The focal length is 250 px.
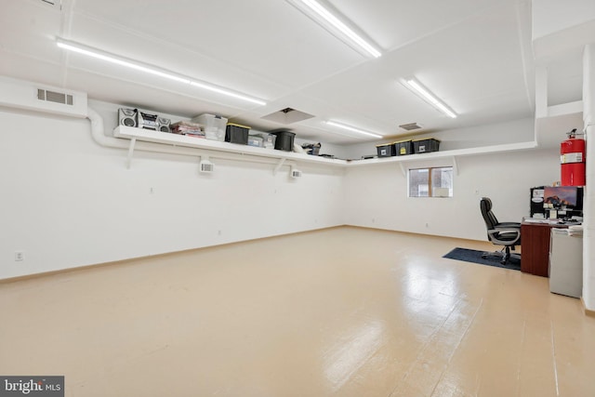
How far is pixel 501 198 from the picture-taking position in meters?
5.81

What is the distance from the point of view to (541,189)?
16.6 ft

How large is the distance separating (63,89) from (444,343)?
5699mm

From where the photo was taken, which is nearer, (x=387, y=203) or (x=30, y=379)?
(x=30, y=379)

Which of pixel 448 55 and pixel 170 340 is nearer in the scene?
pixel 170 340

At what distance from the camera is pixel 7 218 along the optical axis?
3488 millimetres

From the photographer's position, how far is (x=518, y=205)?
559cm

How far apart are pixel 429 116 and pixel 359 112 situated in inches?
60.8

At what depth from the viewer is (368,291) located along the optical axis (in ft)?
10.3

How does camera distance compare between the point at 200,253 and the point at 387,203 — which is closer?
the point at 200,253

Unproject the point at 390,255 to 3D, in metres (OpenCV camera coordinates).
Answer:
(1.85, 1.12, 4.98)

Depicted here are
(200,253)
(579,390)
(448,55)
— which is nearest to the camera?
(579,390)

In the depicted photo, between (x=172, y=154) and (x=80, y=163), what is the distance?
1.40 meters

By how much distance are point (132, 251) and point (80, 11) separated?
11.8ft

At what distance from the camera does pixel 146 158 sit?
4.64m

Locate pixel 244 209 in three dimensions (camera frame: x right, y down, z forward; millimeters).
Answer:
(-1281, 272, 6148)

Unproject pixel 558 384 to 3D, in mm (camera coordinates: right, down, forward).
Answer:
(1678, 1197, 1622)

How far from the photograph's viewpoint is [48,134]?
3.75 metres

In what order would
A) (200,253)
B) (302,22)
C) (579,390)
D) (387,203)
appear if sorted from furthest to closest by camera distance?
1. (387,203)
2. (200,253)
3. (302,22)
4. (579,390)

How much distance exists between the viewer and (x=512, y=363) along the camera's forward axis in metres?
1.82

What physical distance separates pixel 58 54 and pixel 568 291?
6.50 metres

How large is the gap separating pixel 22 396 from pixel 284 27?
335 cm

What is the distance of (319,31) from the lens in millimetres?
2400
